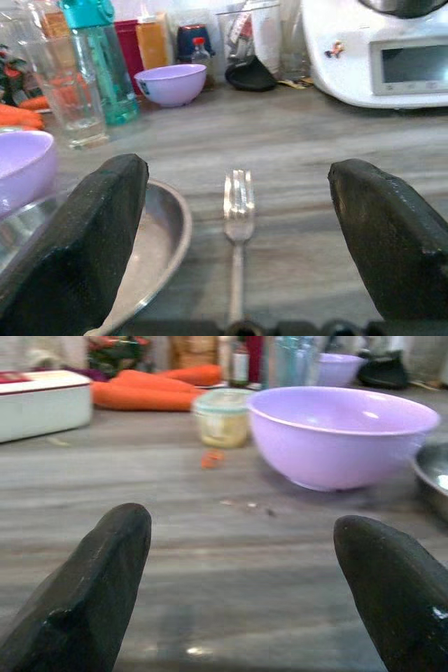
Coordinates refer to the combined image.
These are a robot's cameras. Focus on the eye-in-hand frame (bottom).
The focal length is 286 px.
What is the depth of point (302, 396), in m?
0.288
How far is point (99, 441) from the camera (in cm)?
34.1
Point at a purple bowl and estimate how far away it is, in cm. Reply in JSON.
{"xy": [336, 433], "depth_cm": 17.7}
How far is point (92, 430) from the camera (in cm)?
37.4
